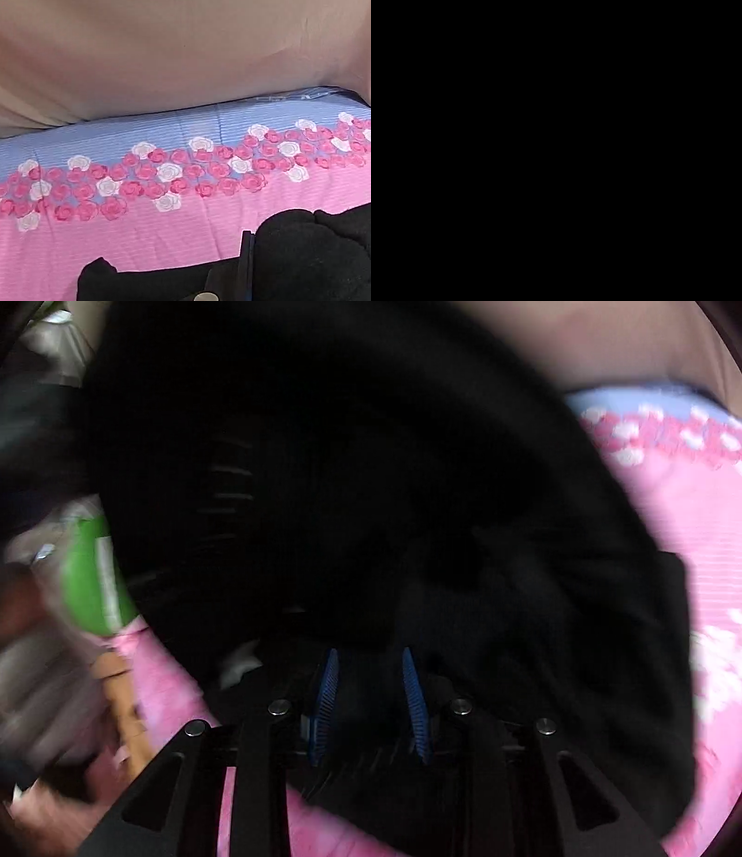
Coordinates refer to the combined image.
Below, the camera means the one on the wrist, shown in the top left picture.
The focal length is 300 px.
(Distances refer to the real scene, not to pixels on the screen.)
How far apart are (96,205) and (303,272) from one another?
0.362m

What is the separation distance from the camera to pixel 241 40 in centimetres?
40.5

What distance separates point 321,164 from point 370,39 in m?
0.253

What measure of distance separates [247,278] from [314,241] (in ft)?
0.080

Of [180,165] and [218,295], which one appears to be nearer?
[218,295]

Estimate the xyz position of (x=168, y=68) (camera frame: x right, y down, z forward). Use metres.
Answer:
(-0.028, -0.116, 0.428)

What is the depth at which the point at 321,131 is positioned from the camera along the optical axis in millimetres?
511

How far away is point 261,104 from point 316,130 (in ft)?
0.383

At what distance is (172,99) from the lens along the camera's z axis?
0.495 meters

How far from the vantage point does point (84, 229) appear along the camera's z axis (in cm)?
37.1

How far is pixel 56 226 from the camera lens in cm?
37.4

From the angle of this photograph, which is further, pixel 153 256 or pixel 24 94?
pixel 24 94

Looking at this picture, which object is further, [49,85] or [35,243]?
[49,85]

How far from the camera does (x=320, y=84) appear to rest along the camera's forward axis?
56.2 cm

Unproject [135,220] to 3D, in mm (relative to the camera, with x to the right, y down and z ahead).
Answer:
(-67, 89, 381)

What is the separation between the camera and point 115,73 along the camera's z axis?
0.420 metres

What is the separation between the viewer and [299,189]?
1.359 ft
